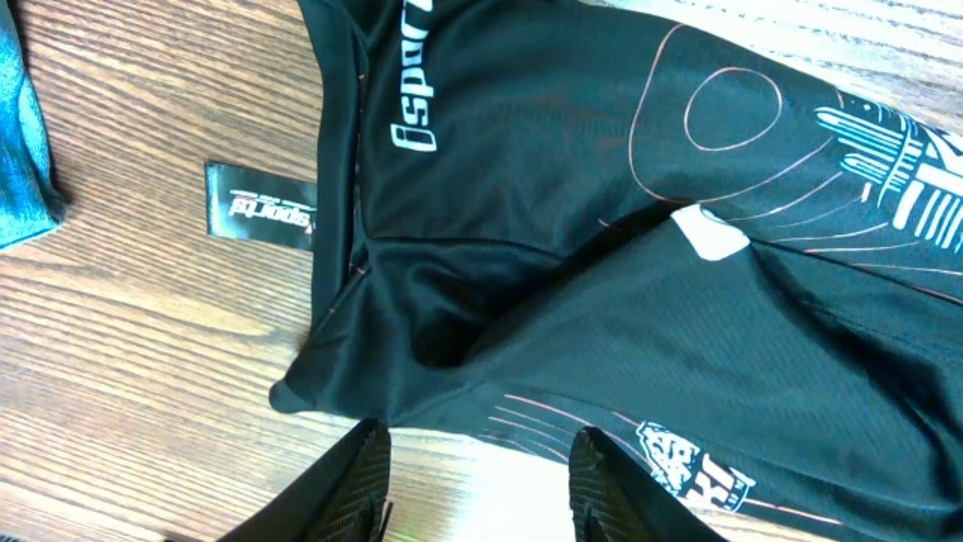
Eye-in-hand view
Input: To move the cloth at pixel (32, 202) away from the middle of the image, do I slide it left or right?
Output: left
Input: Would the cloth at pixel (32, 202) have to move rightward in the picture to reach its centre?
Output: yes
